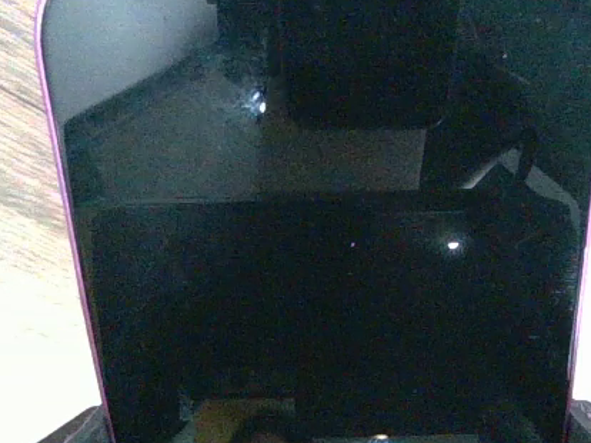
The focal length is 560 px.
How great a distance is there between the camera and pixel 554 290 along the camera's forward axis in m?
0.075

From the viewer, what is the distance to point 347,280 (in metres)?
0.076

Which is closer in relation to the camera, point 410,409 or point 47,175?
point 410,409

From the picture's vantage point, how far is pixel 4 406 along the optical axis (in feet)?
0.637

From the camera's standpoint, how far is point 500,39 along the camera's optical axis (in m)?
0.067

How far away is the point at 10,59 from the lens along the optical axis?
19.5 centimetres

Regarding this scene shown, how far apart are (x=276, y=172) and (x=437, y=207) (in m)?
0.022

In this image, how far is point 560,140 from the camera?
0.229 feet

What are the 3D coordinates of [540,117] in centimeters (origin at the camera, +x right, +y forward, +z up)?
(3.1, 6.9, 1.3)

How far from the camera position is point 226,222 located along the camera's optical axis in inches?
2.95

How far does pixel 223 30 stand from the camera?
6.8 centimetres

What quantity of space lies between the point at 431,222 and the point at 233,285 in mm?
28

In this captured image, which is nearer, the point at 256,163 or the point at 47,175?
the point at 256,163

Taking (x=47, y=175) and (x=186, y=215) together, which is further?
(x=47, y=175)

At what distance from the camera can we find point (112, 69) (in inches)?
2.77

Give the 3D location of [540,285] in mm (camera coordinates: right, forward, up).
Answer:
(34, 75, -9)

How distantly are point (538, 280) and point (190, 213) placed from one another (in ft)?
0.158

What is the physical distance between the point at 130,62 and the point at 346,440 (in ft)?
0.196

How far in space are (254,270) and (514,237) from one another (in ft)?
0.116

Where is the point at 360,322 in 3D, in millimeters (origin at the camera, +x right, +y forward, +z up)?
(9, 77, -14)
